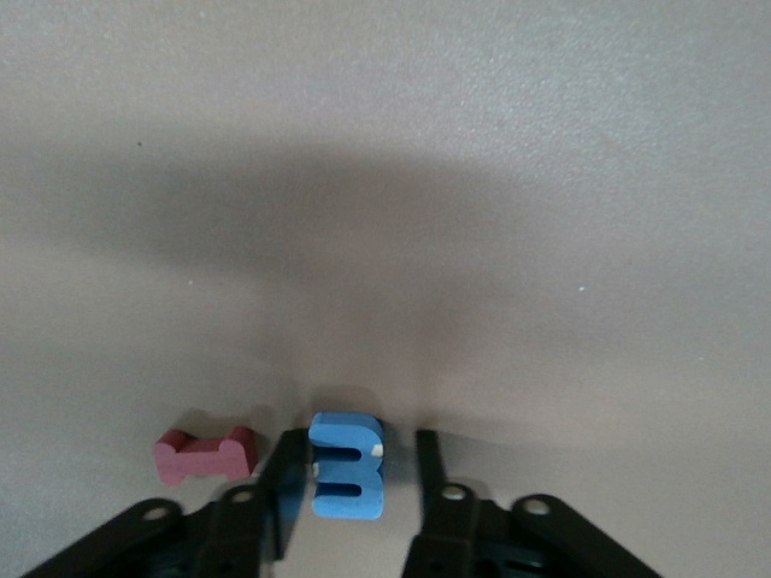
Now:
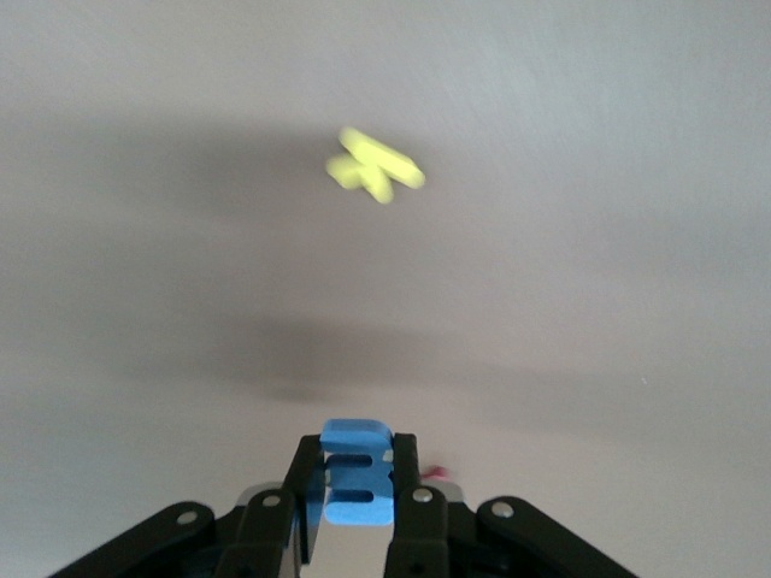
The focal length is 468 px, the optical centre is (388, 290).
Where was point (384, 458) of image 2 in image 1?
moved
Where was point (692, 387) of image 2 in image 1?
[667, 306]
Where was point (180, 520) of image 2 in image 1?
on the gripper
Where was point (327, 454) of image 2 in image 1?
on the gripper
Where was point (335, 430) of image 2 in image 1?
moved
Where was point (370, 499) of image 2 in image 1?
moved
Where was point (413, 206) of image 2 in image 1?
out of view
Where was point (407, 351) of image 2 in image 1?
[170, 209]
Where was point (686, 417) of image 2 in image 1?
[656, 363]
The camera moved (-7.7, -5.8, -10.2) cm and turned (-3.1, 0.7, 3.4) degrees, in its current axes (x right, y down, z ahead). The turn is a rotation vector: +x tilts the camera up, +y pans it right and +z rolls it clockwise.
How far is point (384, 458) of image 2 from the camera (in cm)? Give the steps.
In image 1: it moved, so can't triangulate
Estimated depth ≈ 15.2 cm
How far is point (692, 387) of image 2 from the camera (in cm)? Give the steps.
In image 1: (667, 306)
Lens distortion: small
Without the rotation = (667, 306) rotated by (3.1, -0.7, -3.4) degrees = (659, 264)
Parallax in y = 264 - 387 = -123 px
Pixels from centre = 264 - 290 = -26 px
Depth = (focal length * move down - pixels from centre * move ahead) / parallax = (468 * (-5.8) - (-26) * (-10.2)) / (-123) = (-2714.4 - 265.2) / (-123) = -2979.6 / (-123) = 24.2 cm
